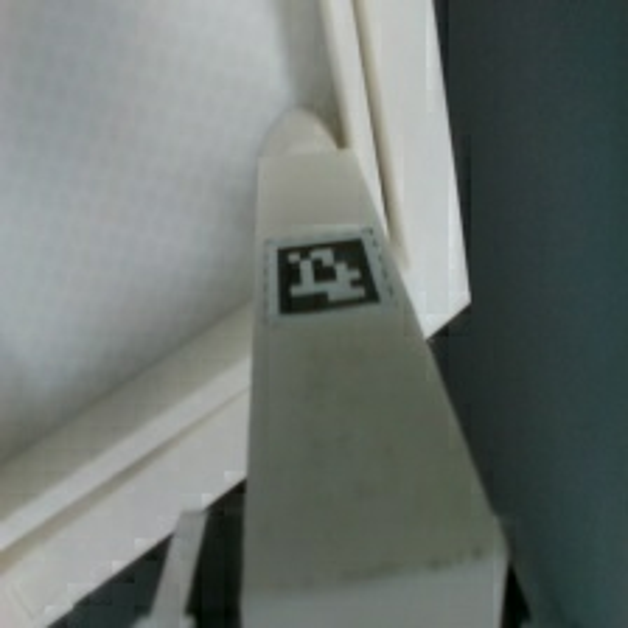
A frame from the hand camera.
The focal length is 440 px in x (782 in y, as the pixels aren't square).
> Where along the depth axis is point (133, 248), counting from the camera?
17.2 centimeters
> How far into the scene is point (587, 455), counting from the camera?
24.9 centimeters
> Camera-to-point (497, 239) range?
20.2 centimeters
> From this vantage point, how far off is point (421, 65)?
14.8 centimeters
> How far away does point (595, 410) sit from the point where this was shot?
24.2 centimeters
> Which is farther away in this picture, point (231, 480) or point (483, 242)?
point (483, 242)
